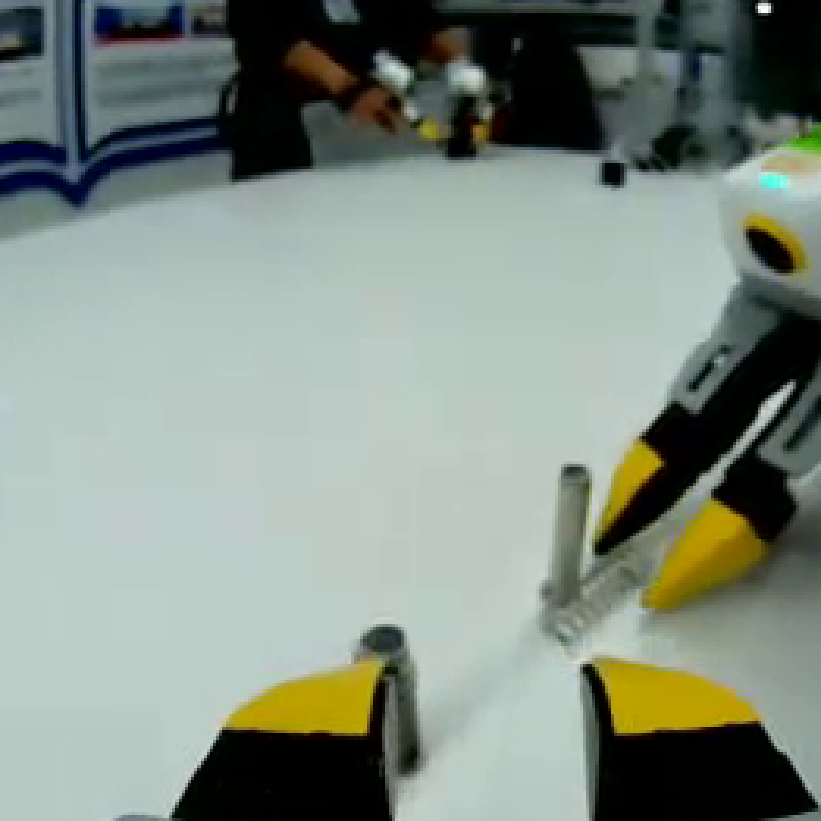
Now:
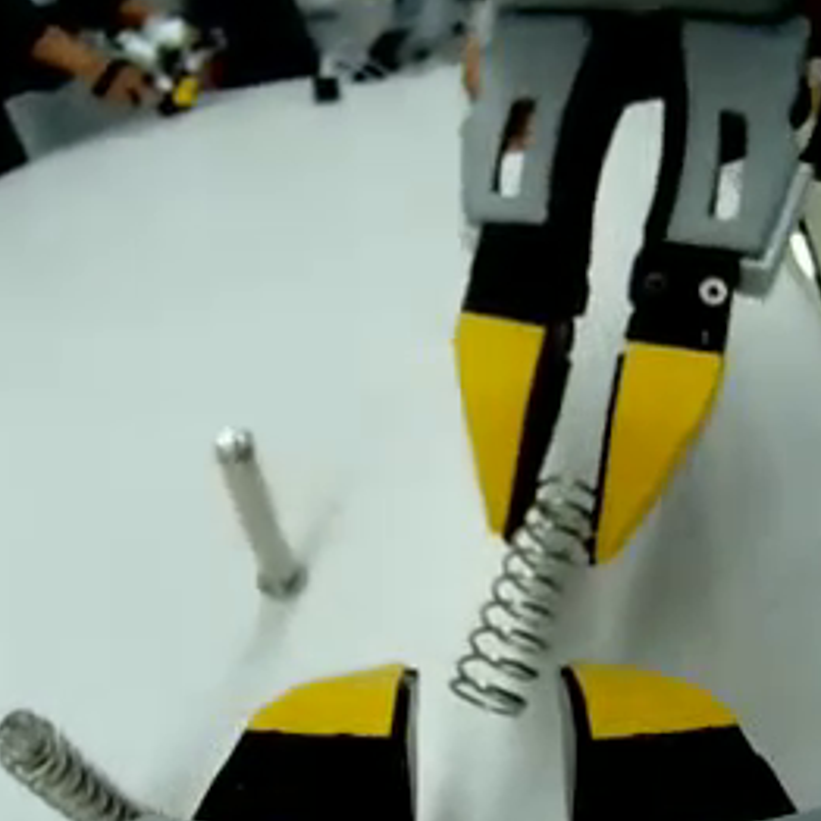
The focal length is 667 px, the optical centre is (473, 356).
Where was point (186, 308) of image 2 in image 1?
[480, 349]
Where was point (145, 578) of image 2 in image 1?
[430, 563]
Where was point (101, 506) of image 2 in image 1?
[394, 495]
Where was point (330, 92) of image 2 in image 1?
[615, 177]
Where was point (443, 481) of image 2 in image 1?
hidden
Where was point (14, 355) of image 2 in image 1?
[308, 344]
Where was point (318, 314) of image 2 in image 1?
[601, 386]
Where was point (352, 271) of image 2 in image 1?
[633, 355]
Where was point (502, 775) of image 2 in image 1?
hidden
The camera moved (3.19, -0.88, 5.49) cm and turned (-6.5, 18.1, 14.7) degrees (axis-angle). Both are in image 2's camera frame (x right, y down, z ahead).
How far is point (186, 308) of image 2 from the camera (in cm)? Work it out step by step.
In image 1: (480, 349)
Lens distortion: too large to triangulate
Depth ≈ 38.5 cm
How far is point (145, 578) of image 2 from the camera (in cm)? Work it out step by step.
In image 1: (430, 563)
Lens distortion: too large to triangulate
Depth ≈ 20.1 cm
